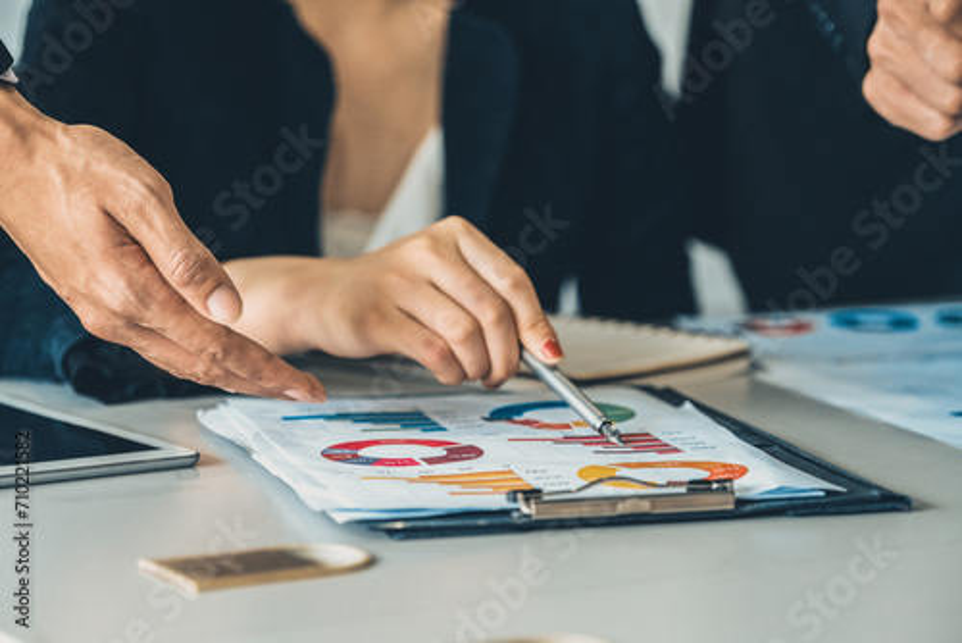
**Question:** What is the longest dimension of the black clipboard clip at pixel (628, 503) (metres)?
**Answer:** 0.089 m

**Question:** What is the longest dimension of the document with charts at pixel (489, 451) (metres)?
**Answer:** 0.283 m

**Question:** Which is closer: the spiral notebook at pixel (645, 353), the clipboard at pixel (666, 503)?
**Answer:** The clipboard

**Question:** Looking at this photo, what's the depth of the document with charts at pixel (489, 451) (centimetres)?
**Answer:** 77.5 cm

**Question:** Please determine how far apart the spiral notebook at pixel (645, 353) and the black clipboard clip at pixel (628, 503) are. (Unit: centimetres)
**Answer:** 35.7 cm

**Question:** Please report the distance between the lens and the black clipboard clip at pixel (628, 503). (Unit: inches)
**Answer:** 27.2 in

